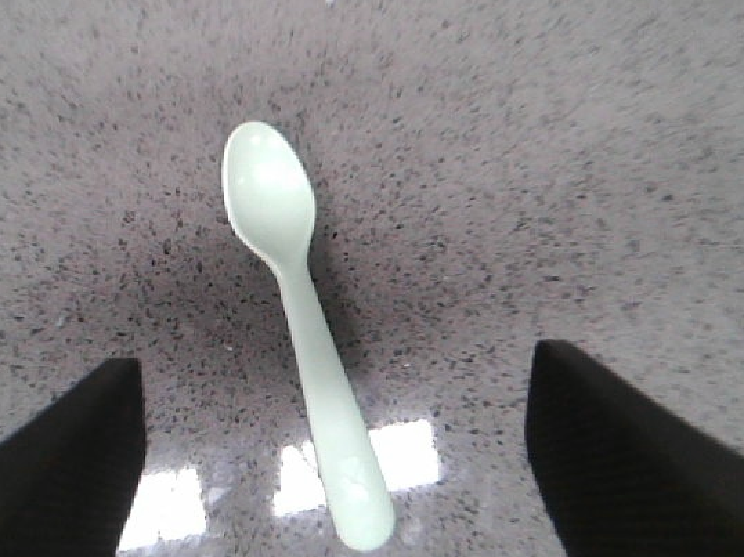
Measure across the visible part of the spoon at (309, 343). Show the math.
True size ≈ 16.2 cm
Endpoints: (247, 124), (368, 549)
Size in pixels = √((368 − 247)² + (549 − 124)²) = 442 px
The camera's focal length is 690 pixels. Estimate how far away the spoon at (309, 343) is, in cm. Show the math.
Distance from the camera = focal length × true size / size in pixels = 690 × 16.2 / 442 = 25.3 cm
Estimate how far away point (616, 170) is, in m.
0.288
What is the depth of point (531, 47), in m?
0.293
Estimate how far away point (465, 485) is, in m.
0.261
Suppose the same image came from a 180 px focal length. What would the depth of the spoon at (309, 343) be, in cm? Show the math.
Distance from the camera = focal length × true size / size in pixels = 180 × 16.2 / 442 = 6.6 cm
